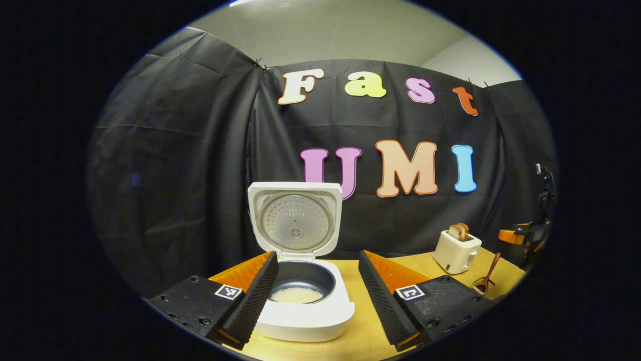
Q: distance camera the rice cooker located at 300,281
(Unit: millimeters) Digits only.
A: 408
Q: depth of the point at 250,165
(Unit: millimeters) Digits only.
A: 820
Q: Estimate depth: the point at 330,73. (Unit: millimeters) Digits only.
A: 816
Q: Tell me how far into the scene the point at 334,239 sits, measured from the camera. (Unit: millimeters) Digits only.
A: 408
Q: the depth at the point at 209,258? (Unit: millimeters) Digits only.
A: 501
Q: Work out which of the point at 419,250 and the point at 337,234 is closer to the camera.
A: point at 337,234
